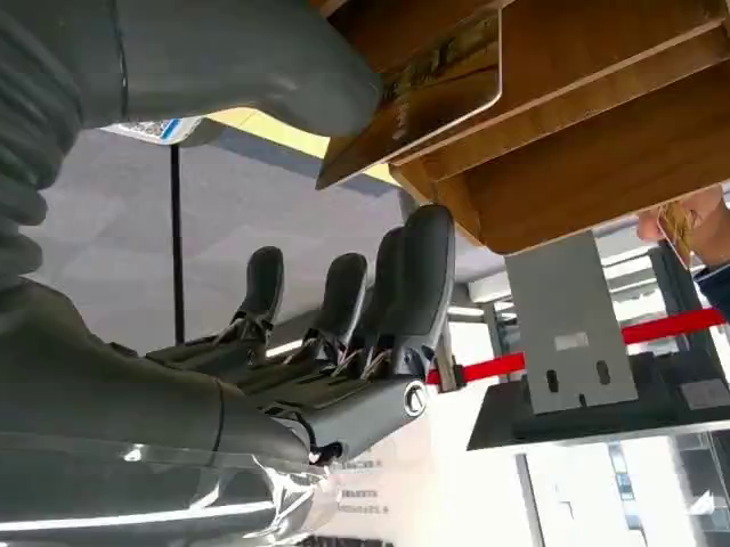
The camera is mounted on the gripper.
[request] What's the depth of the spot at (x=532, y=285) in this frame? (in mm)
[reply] That's 1033 mm.
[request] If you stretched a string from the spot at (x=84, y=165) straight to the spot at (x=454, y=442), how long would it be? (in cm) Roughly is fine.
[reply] Roughly 215 cm.
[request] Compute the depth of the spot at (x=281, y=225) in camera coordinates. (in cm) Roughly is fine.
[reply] Estimated at 228 cm.
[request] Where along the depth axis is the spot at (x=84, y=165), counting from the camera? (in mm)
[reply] That's 1708 mm.
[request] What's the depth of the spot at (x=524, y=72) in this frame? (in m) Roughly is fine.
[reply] Looks like 0.14 m.
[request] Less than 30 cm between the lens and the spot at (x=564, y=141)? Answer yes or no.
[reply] yes
